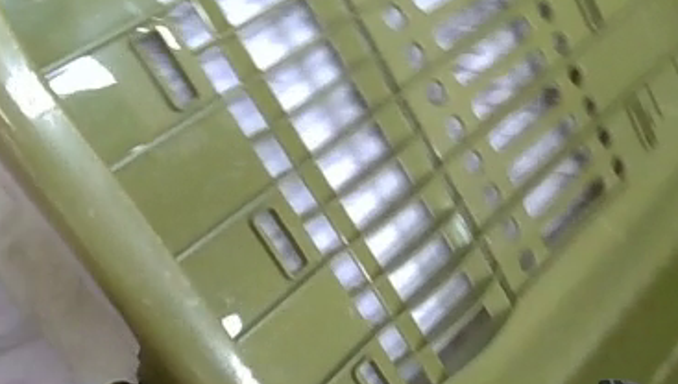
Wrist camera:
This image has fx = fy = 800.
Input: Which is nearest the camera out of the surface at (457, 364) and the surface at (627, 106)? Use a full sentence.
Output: Comparing the surface at (457, 364) and the surface at (627, 106), the smaller distance from the camera belongs to the surface at (457, 364).
